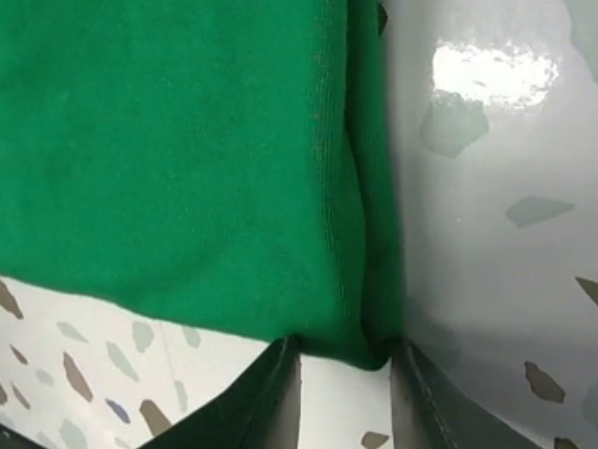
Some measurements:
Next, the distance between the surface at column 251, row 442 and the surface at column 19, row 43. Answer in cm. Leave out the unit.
12.3

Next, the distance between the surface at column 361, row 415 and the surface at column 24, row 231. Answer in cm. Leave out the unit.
11.1

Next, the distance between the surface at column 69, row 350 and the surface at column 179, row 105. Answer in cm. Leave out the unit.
13.0

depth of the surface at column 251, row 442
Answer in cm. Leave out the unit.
8.7

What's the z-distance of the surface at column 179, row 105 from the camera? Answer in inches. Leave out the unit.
5.8

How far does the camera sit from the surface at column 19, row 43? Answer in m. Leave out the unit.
0.167

